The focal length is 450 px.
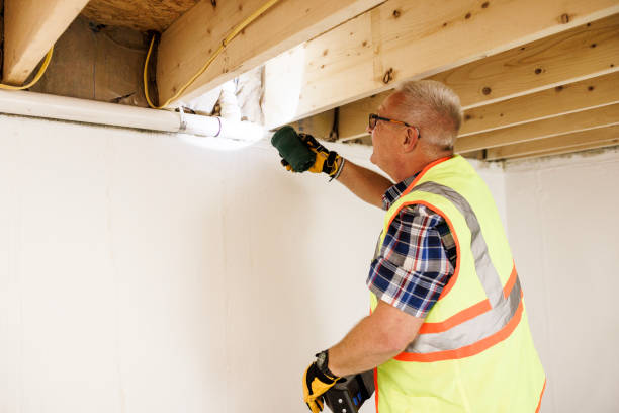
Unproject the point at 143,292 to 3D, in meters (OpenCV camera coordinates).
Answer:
(-0.67, 0.34, 1.81)

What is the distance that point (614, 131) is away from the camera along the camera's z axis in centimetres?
278

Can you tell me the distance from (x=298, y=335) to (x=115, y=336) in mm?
889

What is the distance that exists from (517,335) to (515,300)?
103mm

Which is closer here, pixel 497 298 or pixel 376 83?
pixel 497 298

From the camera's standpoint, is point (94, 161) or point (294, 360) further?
point (294, 360)

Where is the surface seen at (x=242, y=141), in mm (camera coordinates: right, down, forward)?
(-319, -309, 2141)

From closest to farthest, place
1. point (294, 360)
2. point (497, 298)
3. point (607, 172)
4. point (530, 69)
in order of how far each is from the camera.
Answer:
point (497, 298) → point (530, 69) → point (294, 360) → point (607, 172)

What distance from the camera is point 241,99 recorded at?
2.17m

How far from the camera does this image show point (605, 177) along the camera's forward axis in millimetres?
3207

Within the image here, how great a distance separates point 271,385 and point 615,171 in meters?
2.76

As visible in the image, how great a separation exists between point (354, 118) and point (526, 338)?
4.60 feet

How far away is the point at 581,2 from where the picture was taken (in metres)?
1.20

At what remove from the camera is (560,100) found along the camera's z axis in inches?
85.7

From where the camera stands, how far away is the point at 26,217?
1585mm

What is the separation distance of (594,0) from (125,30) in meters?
1.68

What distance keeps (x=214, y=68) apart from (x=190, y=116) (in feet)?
1.29

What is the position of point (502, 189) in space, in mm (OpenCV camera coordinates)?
(1600, -139, 3752)

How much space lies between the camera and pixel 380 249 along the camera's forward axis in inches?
50.3

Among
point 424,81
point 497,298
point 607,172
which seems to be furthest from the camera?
point 607,172

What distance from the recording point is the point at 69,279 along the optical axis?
1648mm

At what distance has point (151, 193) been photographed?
1.86 meters

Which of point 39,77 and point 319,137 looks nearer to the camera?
point 39,77
